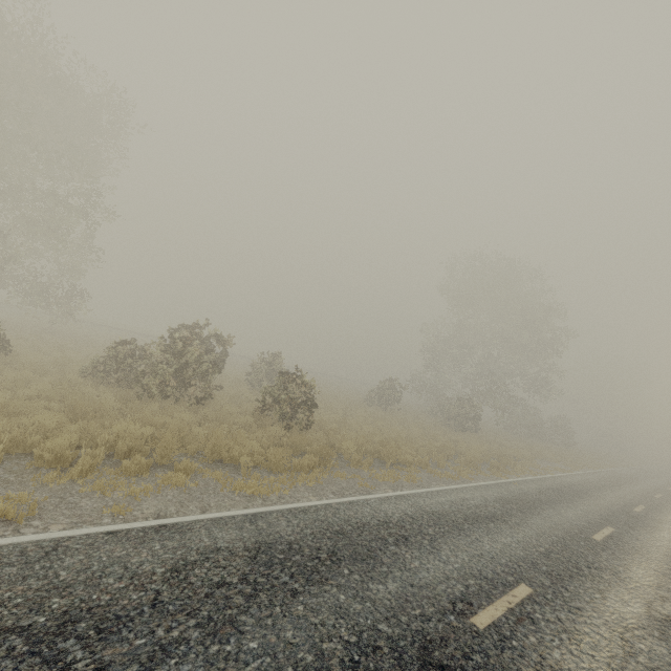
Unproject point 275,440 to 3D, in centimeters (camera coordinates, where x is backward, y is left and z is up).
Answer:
(-1127, 203, -354)

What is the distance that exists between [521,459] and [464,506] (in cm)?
1522

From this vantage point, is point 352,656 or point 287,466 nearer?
point 352,656

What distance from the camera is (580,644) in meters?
4.64

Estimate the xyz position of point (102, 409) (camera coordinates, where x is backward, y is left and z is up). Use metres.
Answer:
(-9.34, 6.50, -2.06)

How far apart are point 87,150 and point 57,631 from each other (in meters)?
28.6

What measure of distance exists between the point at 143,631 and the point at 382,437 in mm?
13026

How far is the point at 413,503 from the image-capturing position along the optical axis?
8.58 meters

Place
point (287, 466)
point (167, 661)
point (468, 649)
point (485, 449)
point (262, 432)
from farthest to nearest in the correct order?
point (485, 449) > point (262, 432) > point (287, 466) > point (468, 649) > point (167, 661)

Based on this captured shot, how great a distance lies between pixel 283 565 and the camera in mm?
4766

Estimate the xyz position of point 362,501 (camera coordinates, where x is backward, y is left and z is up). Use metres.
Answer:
(-7.96, -0.63, -3.94)

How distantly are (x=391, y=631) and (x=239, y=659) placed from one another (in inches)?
72.3

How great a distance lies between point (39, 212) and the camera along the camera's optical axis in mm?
20141

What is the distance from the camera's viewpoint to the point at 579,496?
14.0m

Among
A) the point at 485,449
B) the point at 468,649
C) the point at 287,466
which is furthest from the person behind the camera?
the point at 485,449

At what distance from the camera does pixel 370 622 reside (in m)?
4.07

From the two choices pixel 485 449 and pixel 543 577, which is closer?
pixel 543 577

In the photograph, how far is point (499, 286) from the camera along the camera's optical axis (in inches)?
1350

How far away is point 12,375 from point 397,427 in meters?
17.4

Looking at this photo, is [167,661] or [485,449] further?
[485,449]

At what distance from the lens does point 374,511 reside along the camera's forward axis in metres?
7.52
